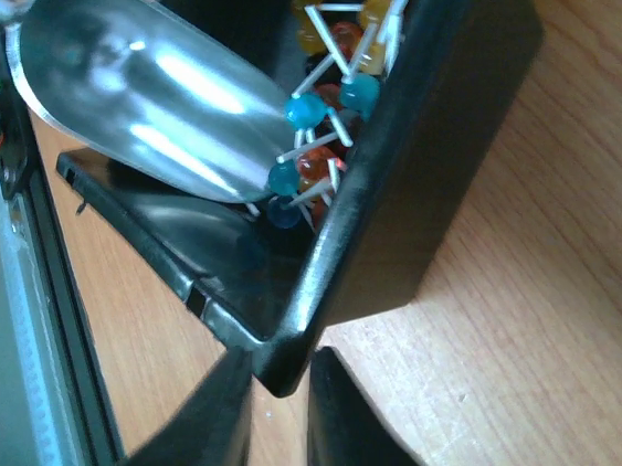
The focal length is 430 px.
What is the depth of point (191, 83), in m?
0.17
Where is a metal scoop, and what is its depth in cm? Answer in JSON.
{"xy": [108, 66], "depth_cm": 16.2}
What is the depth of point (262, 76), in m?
0.17
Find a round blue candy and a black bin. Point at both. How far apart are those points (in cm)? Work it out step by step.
Round blue candy: pixel (305, 110), depth ~ 16.6 cm
Black bin: pixel (265, 285), depth ~ 13.9 cm
Difference in the image plane ~ 6.4 cm
Depth difference = 16.6 - 13.9 = 2.7 cm
Total distance = sqrt(difference in the image plane**2 + depth difference**2) = sqrt(6.4**2 + 2.7**2) = 6.9 cm
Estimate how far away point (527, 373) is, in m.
0.13
